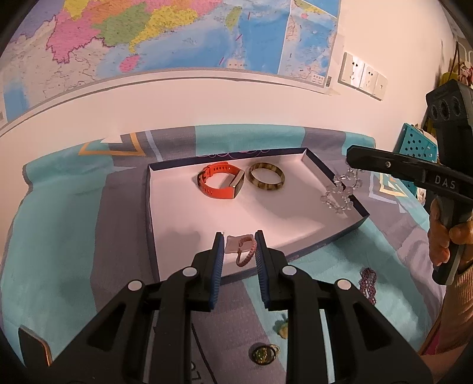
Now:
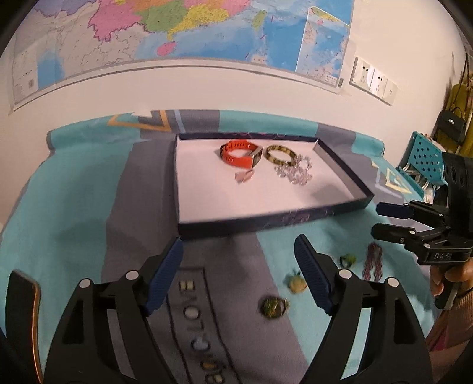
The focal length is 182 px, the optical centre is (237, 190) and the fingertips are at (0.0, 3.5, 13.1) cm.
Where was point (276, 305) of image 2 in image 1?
[267, 353]
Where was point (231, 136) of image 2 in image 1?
[209, 159]
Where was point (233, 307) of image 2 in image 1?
[225, 357]
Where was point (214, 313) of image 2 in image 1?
[208, 363]
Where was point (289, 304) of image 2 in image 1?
[279, 349]
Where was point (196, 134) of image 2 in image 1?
[170, 161]
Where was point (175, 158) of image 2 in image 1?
[148, 194]
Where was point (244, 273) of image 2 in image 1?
[233, 324]
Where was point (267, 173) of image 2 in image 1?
[251, 201]
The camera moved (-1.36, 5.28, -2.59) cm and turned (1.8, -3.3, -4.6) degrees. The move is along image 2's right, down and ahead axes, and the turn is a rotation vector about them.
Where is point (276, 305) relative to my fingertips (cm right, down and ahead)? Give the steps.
Match in image 1: (267, 353)
Lens distortion: too large to triangulate
Depth by eye: about 13.7 cm
Right of the camera: about 3.5 cm
Down from the camera: about 10.3 cm
Offset = (right, down, depth) - fingertips = (3.5, 10.3, 13.7) - (0.0, 3.5, 13.1) = (3.5, 6.8, 0.6) cm
Is that point where the fingertips would close? no
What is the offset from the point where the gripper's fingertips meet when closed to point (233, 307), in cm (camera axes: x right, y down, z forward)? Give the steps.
Match in image 1: (225, 357)
Lens distortion: too large to triangulate
Depth by eye: about 13.4 cm
Right of the camera: about -0.4 cm
Down from the camera: about 10.1 cm
Offset = (right, down, depth) - fingertips = (-0.4, 10.1, 13.4) - (0.0, 3.5, 13.1) = (-0.4, 6.6, 0.3) cm
Is that point where the fingertips would close? no
